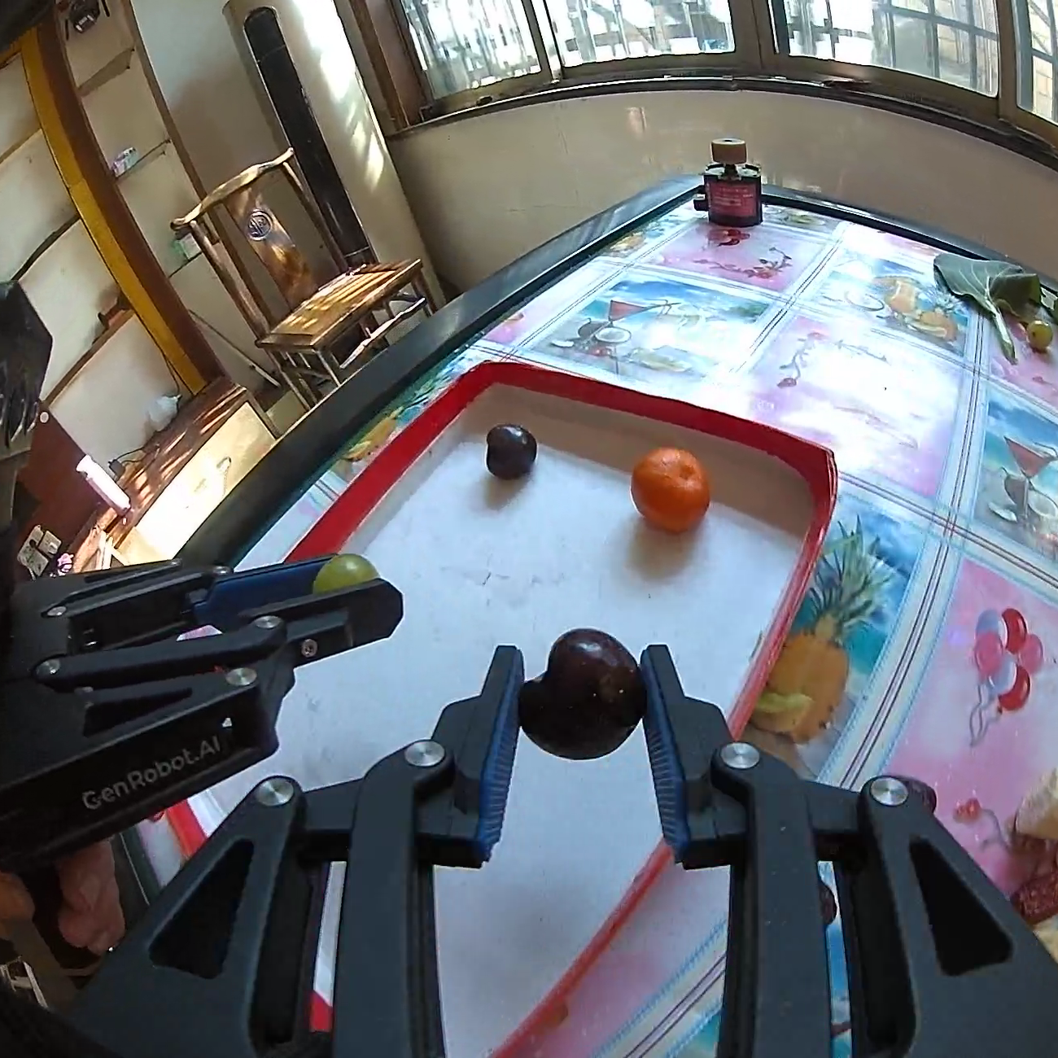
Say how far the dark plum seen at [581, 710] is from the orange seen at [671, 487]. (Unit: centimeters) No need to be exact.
11

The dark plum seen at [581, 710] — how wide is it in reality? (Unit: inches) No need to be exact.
1

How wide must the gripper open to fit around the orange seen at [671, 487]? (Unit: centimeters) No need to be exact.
3

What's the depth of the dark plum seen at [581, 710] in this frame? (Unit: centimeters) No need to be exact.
10

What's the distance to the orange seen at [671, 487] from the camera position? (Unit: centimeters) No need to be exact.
19

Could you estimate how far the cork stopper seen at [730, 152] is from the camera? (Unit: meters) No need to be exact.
0.34

